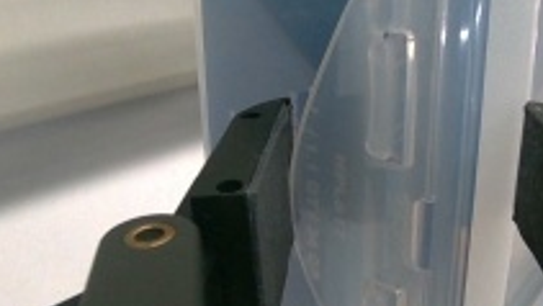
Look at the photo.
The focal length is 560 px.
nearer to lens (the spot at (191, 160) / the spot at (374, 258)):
the spot at (374, 258)
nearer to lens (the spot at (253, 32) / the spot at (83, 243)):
the spot at (253, 32)
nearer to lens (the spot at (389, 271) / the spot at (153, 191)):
the spot at (389, 271)
